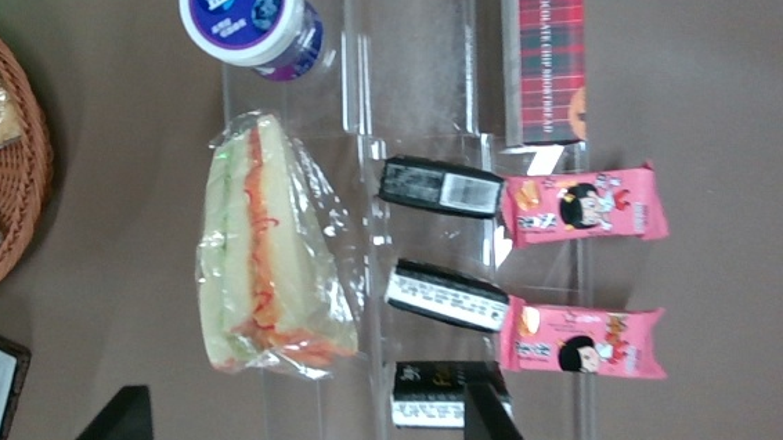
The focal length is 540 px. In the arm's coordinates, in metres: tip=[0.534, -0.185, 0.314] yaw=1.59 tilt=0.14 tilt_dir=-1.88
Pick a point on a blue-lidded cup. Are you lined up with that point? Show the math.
Blue-lidded cup: pixel (245, 6)
Spot straight below the gripper: (383, 237)
Error right in the picture ≈ -0.044 m
Error up in the picture ≈ 0.136 m
Picture right, in the arm's axes = (cos(yaw), sin(yaw)) = (cos(1.59), sin(1.59)) = (-0.019, 1.000)
Picture up, in the arm's axes = (-sin(yaw), cos(yaw)) = (-1.000, -0.019)
Move = error right * picture right + error up * picture up = -0.044 * (-0.019, 1.000) + 0.136 * (-1.000, -0.019) = (-0.135, -0.047) m
Target = tip + move = (0.534, -0.185) + (-0.135, -0.047) = (0.399, -0.232) m
Distance to move = sqrt((-0.135)^2 + (-0.047)^2) = 0.143 m
Lined up (within 0.02 m)? 0.143 >= 0.02, so no
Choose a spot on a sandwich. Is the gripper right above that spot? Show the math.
Sandwich: pixel (269, 249)
Spot straight below the gripper: (383, 237)
Error right in the picture ≈ -0.039 m
Error up in the picture ≈ 0.025 m, after correcting for the viewing angle (in raw pixels, the point is below the landing spot)
Picture right, in the arm's axes = (cos(yaw), sin(yaw)) = (cos(1.59), sin(1.59)) = (-0.019, 1.000)
Picture up, in the arm's axes = (-sin(yaw), cos(yaw)) = (-1.000, -0.019)
Move = error right * picture right + error up * picture up = -0.039 * (-0.019, 1.000) + 0.025 * (-1.000, -0.019) = (-0.024, -0.039) m
Target = tip + move = (0.534, -0.185) + (-0.024, -0.039) = (0.510, -0.224) m
Distance to move = sqrt((-0.024)^2 + (-0.039)^2) = 0.046 m
Lined up (within 0.02 m)? 0.046 >= 0.02, so no
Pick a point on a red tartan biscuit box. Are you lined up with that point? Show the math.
Red tartan biscuit box: pixel (541, 11)
Spot straight below the gripper: (383, 237)
Error right in the picture ≈ 0.109 m
Error up in the picture ≈ 0.158 m
Picture right, in the arm's axes = (cos(yaw), sin(yaw)) = (cos(1.59), sin(1.59)) = (-0.019, 1.000)
Picture up, in the arm's axes = (-sin(yaw), cos(yaw)) = (-1.000, -0.019)
Move = error right * picture right + error up * picture up = 0.109 * (-0.019, 1.000) + 0.158 * (-1.000, -0.019) = (-0.160, 0.106) m
Target = tip + move = (0.534, -0.185) + (-0.160, 0.106) = (0.374, -0.079) m
Distance to move = sqrt((-0.160)^2 + 0.106^2) = 0.192 m
Lined up (within 0.02 m)? 0.192 >= 0.02, so no
